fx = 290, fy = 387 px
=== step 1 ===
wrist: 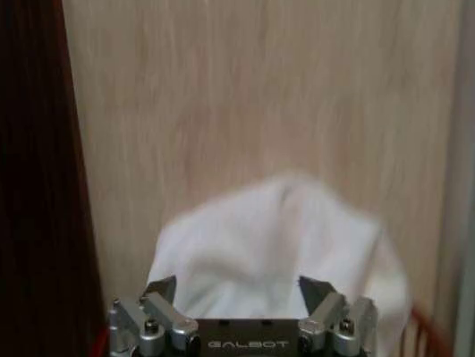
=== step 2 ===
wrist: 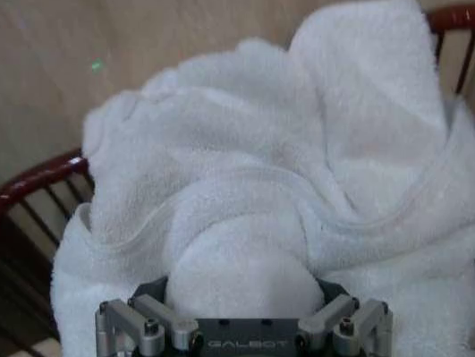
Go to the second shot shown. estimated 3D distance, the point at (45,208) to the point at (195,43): 18.5 cm.
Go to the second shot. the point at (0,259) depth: 26.0 cm.
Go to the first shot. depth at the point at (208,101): 37.0 cm.
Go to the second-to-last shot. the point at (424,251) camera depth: 41.1 cm.
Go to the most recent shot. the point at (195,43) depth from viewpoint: 25.9 cm.
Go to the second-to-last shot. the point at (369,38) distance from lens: 36.3 cm.
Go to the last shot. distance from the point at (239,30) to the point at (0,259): 27.6 cm.
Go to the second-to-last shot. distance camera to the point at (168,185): 38.7 cm.
